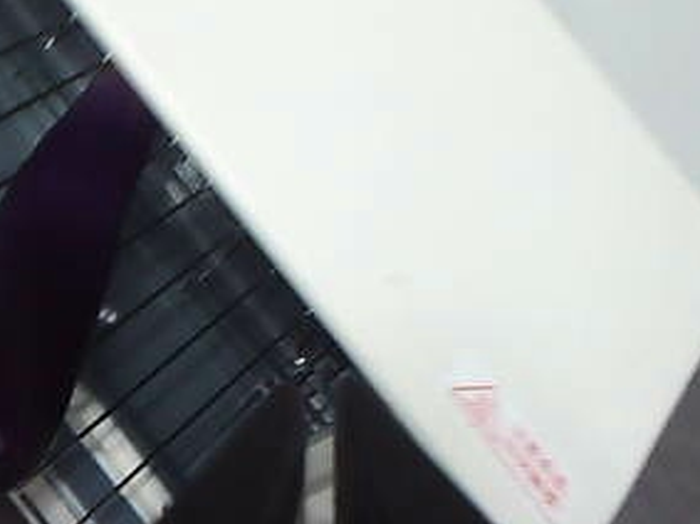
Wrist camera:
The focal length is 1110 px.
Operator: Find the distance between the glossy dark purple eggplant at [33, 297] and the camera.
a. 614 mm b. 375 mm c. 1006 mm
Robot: b.
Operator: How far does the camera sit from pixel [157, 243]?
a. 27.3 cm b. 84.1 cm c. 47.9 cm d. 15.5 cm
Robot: c.
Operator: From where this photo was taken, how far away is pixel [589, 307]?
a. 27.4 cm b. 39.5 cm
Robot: b.
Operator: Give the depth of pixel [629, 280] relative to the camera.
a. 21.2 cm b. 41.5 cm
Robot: b.
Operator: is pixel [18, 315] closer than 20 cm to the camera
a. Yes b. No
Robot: b.
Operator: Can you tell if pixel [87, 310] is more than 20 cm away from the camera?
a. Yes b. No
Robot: a.
